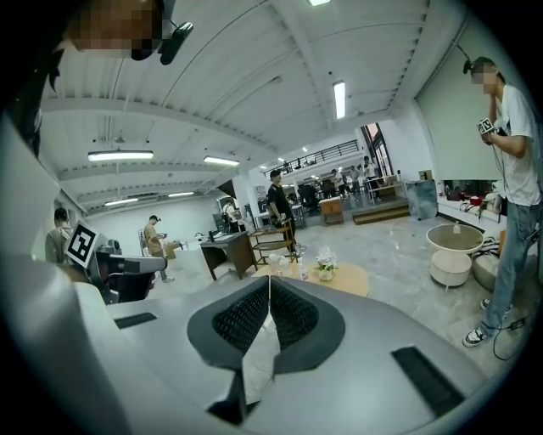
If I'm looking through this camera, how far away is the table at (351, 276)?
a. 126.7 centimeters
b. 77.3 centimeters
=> b. 77.3 centimeters
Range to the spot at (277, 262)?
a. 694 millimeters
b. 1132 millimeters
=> b. 1132 millimeters
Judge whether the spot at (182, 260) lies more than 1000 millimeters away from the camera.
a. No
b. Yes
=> b. Yes
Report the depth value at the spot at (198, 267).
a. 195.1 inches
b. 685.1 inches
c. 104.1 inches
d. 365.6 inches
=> c. 104.1 inches
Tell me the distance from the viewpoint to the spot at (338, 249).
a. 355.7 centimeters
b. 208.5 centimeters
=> b. 208.5 centimeters
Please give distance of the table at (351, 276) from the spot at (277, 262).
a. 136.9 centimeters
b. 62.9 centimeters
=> b. 62.9 centimeters
